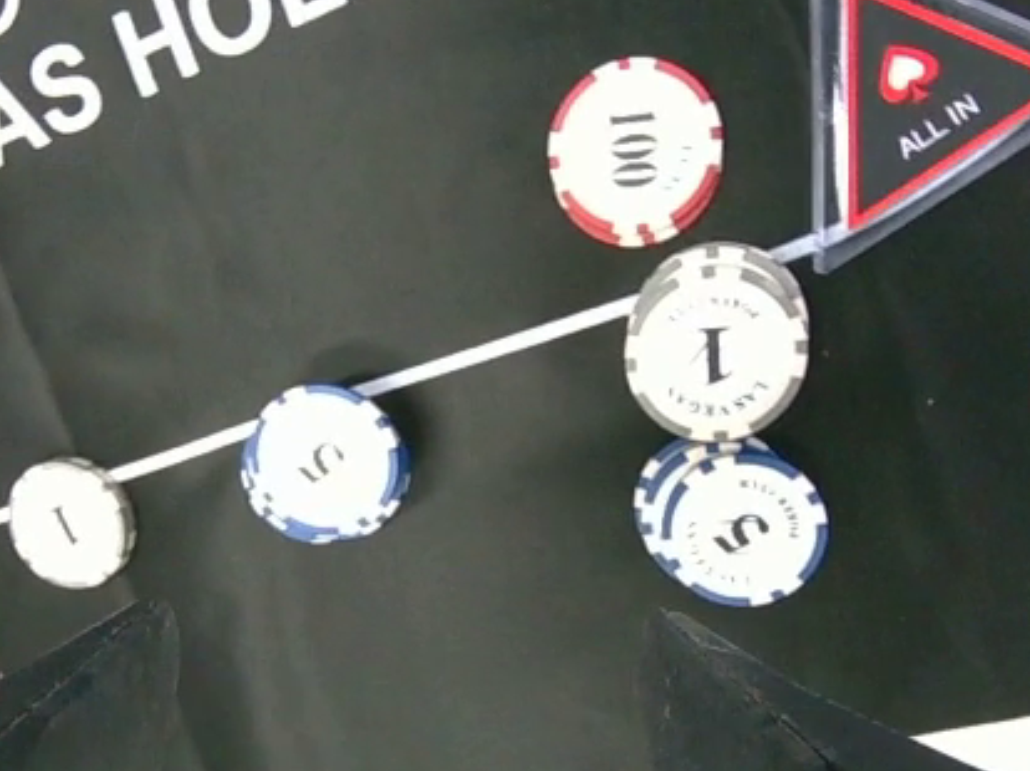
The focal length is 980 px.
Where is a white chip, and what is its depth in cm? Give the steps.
Position in the image: (73, 533)
Edges: (73, 458), (73, 588)
Size in pixels = 588 - 458 = 130 px
Physical size ≈ 4.0 cm
Depth = focal length × physical size / size in pixels = 980 × 4.0 / 130 = 30.2 cm
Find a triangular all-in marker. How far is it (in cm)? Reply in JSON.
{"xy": [936, 83], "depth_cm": 20.9}
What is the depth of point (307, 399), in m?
0.248
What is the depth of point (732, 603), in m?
0.250
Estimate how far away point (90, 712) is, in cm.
11.2
